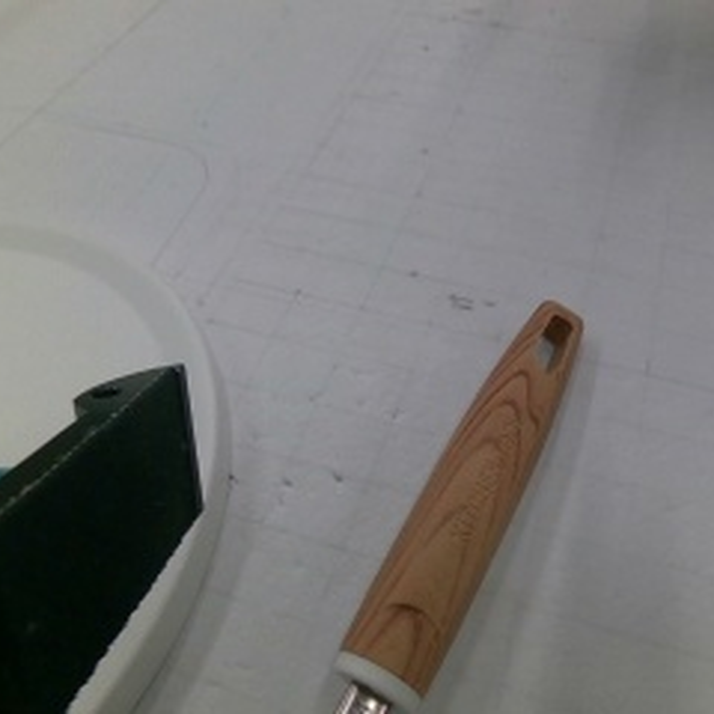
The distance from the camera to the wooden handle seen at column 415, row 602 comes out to 6in.
